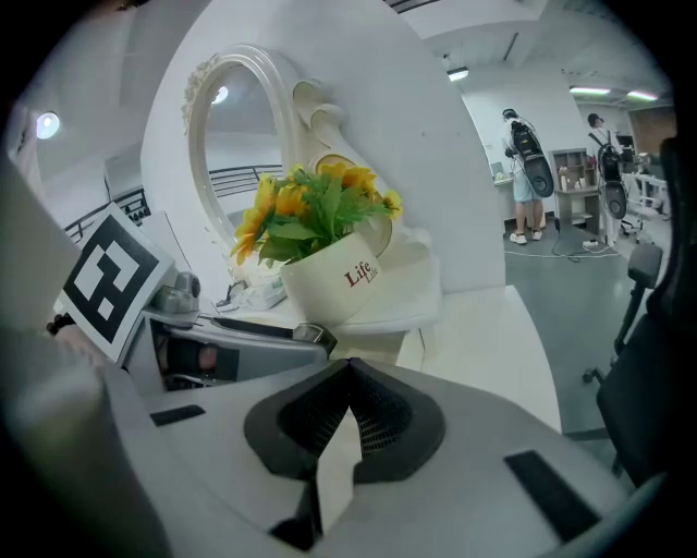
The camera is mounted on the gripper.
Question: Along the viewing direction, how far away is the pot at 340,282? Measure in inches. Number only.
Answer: 6.4

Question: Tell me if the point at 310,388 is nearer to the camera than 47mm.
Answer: No.

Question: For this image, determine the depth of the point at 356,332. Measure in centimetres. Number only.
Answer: 16.1

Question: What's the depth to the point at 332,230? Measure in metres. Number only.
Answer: 0.160

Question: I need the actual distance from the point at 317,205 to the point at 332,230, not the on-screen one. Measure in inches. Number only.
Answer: 1.3

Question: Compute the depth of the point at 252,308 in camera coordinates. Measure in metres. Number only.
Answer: 0.341

